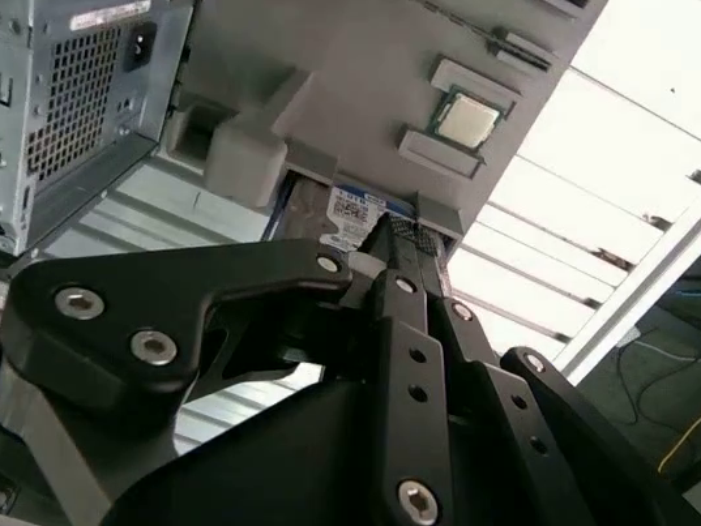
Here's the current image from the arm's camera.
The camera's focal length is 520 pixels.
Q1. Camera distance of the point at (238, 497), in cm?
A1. 6.1 centimeters

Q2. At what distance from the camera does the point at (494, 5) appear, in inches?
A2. 11.9 inches

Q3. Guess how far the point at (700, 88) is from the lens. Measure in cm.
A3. 32.5 centimeters

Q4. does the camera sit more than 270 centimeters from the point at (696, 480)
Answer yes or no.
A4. No

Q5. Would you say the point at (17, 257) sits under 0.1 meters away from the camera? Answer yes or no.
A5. No

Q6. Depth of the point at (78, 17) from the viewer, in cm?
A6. 19.3 centimeters

